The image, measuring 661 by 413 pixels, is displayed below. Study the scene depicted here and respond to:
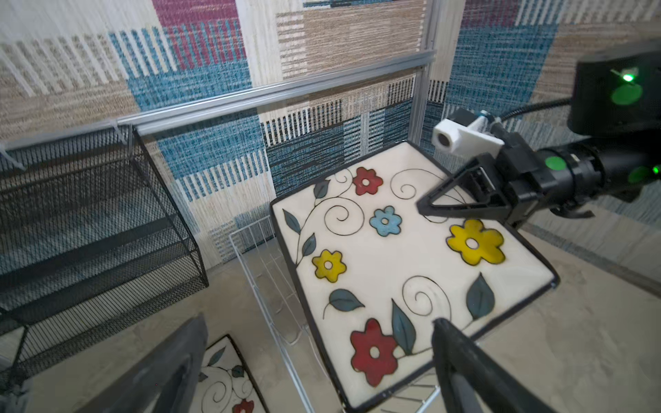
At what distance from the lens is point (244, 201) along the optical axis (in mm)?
620

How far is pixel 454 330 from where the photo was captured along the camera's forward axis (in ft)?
0.279

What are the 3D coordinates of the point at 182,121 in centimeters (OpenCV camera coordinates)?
(-24.4, -13.3, 42.0)

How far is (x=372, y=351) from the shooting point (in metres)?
0.188

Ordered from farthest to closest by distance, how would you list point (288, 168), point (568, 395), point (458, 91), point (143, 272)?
point (458, 91) > point (288, 168) > point (143, 272) > point (568, 395)

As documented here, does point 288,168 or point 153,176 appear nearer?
point 153,176

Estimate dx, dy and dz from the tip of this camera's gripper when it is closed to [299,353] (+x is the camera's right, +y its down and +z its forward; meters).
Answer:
(-0.033, 0.226, 0.351)

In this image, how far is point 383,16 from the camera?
60.6 centimetres

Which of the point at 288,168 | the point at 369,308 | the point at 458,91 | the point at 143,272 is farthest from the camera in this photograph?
the point at 458,91

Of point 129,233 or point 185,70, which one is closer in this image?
point 185,70

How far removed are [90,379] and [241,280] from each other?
12.31 inches

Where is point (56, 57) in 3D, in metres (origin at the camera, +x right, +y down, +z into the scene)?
(-0.381, -0.195, 0.336)

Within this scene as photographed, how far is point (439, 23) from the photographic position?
0.672 meters

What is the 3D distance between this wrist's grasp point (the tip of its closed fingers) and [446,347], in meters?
0.050

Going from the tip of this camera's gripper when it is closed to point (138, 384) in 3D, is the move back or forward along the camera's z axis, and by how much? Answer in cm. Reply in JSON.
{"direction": "back", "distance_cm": 3.2}

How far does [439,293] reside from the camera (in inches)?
8.10

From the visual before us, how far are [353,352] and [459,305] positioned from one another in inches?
3.87

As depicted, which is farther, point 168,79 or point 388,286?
point 168,79

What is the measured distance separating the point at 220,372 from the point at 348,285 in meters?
0.361

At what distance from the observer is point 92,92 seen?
1.225ft

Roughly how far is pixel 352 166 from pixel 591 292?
604 mm

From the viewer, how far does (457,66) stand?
2.215 ft

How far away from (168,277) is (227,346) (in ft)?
0.694

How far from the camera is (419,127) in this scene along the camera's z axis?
0.840m

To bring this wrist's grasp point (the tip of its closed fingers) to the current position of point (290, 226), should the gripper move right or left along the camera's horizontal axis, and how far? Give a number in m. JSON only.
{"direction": "left", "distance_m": 0.031}

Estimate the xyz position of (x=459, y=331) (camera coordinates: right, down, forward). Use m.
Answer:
(0.052, 0.045, 0.084)

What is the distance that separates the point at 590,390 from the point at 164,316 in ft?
2.641
